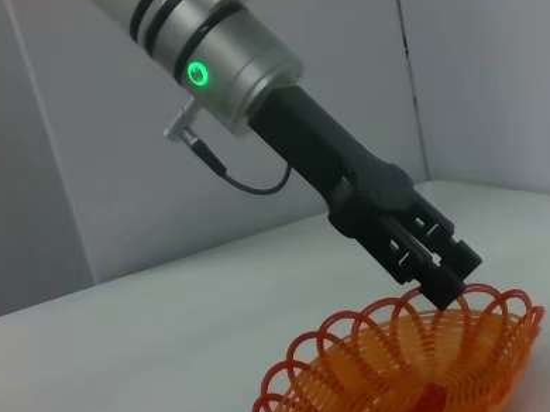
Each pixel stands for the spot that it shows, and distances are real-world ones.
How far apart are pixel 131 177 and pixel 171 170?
0.041 m

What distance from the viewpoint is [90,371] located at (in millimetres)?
608

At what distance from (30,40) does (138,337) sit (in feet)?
1.084

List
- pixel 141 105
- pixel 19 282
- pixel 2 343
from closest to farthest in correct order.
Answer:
pixel 2 343
pixel 141 105
pixel 19 282

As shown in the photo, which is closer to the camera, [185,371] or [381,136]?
[185,371]

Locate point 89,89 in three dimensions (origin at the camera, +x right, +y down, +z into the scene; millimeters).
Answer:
(-180, -112, 851)

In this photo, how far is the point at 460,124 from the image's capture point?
910 millimetres

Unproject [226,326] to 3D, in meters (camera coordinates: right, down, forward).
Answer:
(-0.037, 0.091, 0.638)

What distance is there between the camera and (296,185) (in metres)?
0.940

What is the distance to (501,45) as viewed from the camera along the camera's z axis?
81.7 cm

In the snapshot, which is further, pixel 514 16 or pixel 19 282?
pixel 19 282

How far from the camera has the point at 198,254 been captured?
0.884 metres

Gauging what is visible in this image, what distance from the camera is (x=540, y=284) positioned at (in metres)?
0.574

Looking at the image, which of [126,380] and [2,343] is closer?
[126,380]

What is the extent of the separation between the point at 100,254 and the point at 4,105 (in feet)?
1.211

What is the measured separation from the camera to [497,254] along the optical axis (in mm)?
658

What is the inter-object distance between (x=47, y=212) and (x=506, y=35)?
67.3cm

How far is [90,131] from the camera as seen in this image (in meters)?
0.856

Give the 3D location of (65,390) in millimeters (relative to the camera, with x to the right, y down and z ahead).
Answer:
(-143, 126, 584)

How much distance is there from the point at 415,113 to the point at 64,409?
574 mm

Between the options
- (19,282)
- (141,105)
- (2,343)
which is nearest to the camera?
(2,343)

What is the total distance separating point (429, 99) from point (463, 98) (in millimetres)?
63

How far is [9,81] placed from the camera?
1.141m
